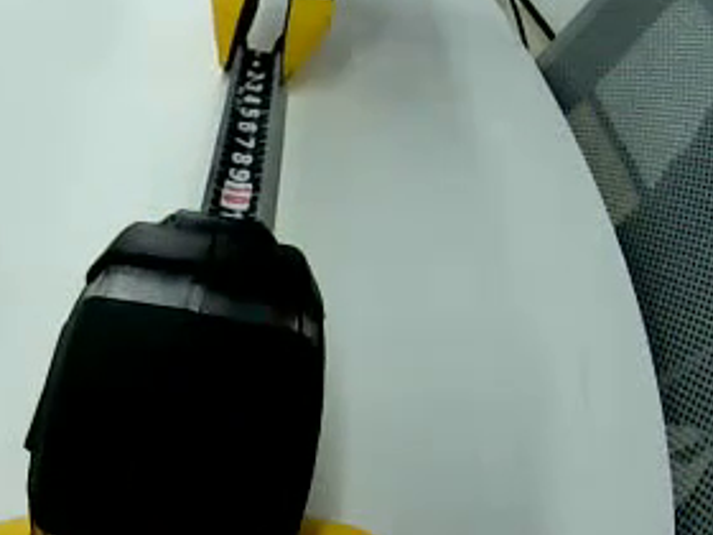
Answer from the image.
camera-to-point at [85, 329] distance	2.5 inches
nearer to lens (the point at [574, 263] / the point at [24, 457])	the point at [24, 457]
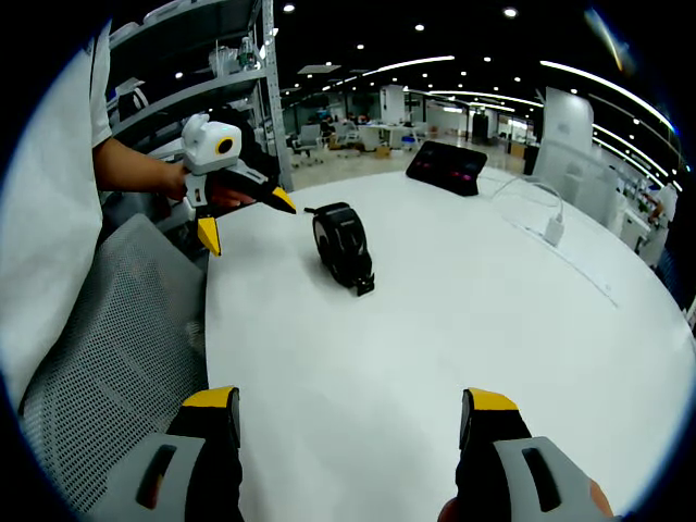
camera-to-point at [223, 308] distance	10.5 inches
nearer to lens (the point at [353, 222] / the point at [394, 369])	the point at [394, 369]
